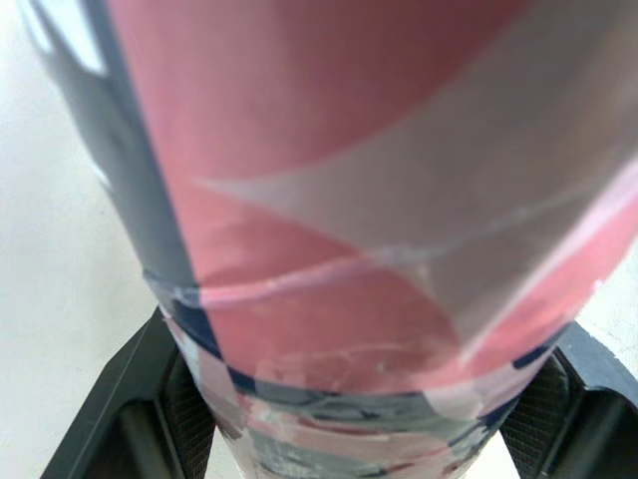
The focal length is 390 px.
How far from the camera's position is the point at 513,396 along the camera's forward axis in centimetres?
6.4

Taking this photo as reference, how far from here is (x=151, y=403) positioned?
2.35 inches

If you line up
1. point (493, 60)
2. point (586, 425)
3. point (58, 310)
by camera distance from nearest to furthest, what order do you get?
point (493, 60), point (586, 425), point (58, 310)

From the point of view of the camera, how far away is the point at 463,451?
2.60 inches

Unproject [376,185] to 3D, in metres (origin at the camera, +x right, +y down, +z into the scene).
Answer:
(0.006, -0.006, 0.042)

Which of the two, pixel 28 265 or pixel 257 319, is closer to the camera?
pixel 257 319

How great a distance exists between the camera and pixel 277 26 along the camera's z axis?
36 mm

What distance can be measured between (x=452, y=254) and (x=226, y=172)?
0.028 meters

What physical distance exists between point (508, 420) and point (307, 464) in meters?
0.040

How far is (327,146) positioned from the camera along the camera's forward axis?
0.132ft

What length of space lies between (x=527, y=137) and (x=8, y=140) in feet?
0.510

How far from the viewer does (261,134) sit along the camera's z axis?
40 millimetres

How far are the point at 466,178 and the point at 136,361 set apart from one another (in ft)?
0.191

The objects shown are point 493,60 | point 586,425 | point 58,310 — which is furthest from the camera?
point 58,310

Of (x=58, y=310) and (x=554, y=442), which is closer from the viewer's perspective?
(x=554, y=442)

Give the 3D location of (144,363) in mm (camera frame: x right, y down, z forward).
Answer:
(-29, 21, 64)

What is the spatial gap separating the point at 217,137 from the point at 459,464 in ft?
0.226

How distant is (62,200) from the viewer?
125mm

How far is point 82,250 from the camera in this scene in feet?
0.401

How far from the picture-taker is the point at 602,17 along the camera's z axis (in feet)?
0.122

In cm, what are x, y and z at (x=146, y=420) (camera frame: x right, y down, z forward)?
(-2.7, 2.9, 6.1)

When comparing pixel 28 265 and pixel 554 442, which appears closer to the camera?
pixel 554 442
